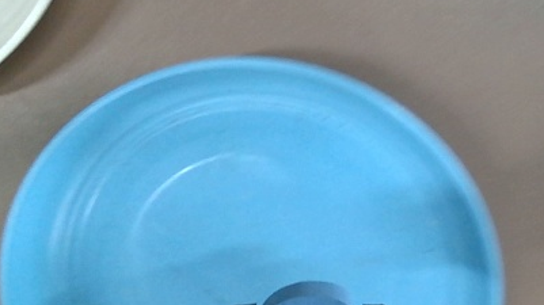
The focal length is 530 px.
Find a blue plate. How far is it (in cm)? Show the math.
Pixel: (223, 180)
Edge pixels: (4, 234), (489, 217)
Size in pixels = √((489 - 4)² + (234 - 217)²) = 485 px
True size ≈ 18.5 cm
Distance from the camera = focal length · true size / size in pixels = 530 · 18.5 / 485 = 20.2 cm
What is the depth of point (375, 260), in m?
0.226
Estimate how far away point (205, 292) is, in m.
0.229
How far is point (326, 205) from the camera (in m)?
0.221
